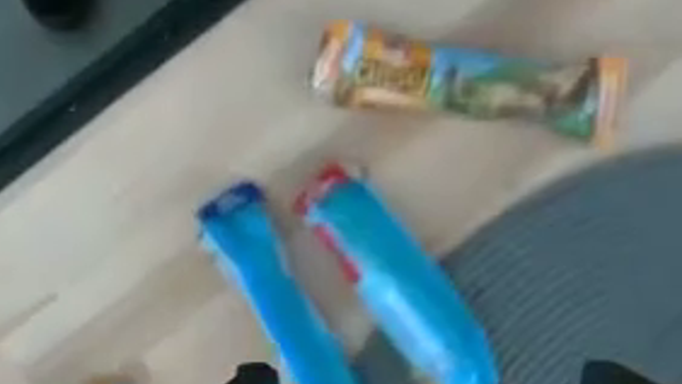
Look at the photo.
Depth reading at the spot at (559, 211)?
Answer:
0.354 m.
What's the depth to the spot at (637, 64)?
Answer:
0.358 m.
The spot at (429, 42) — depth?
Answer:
0.361 m.
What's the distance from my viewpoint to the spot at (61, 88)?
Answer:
0.364 m.
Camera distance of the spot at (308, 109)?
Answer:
0.360 m.
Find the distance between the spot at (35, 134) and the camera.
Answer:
0.362 m.
